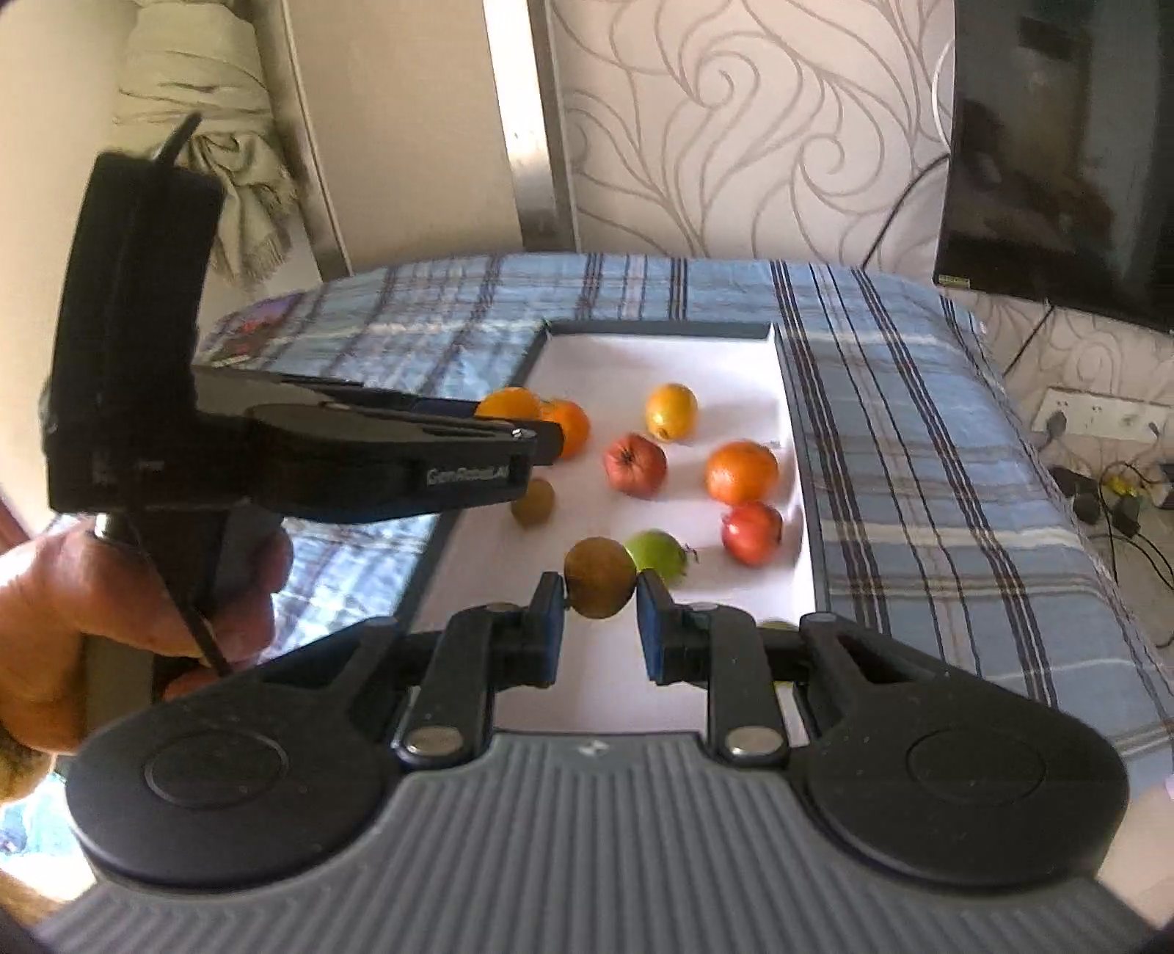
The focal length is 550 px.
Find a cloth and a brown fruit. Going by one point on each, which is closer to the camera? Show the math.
Cloth: pixel (952, 544), depth ≈ 24.9 cm
Brown fruit: pixel (596, 568), depth ≈ 13.5 cm
Depths: 13.5 < 24.9
Closer: brown fruit
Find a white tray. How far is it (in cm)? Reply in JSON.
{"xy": [491, 561], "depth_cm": 27.6}
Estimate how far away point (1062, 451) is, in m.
0.684
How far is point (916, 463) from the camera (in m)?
0.301
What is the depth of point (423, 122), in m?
0.550
